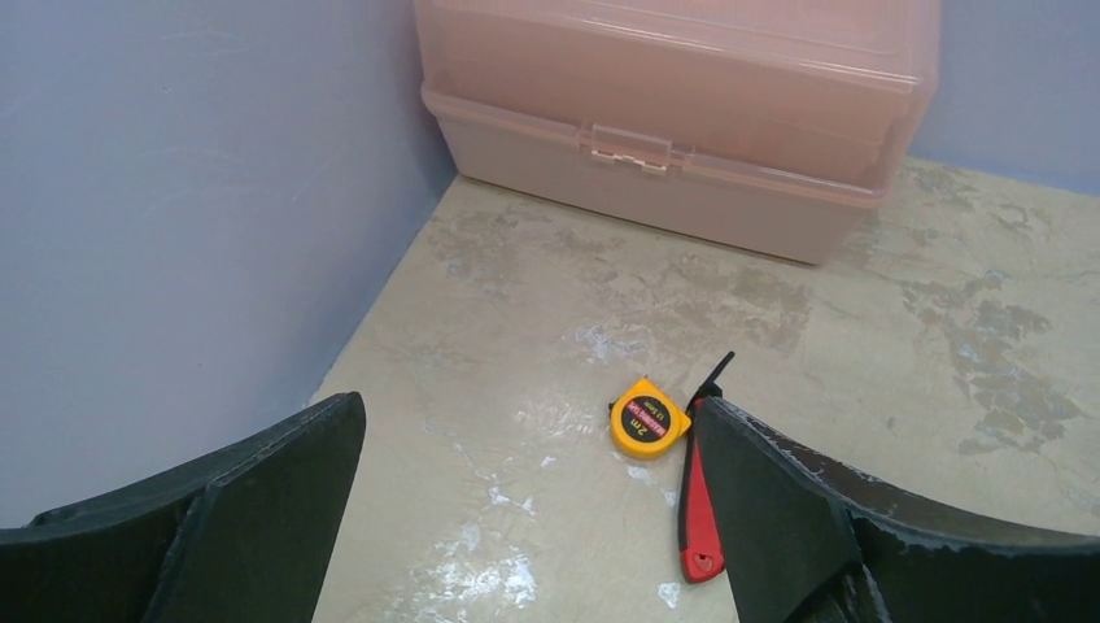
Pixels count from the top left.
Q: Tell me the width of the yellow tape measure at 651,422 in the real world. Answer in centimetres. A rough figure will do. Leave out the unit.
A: 6
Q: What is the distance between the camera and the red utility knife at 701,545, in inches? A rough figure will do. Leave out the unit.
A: 16
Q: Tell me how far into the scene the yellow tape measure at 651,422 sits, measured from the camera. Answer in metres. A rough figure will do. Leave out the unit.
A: 0.45
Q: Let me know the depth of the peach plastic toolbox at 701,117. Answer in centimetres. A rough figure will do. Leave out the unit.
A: 45
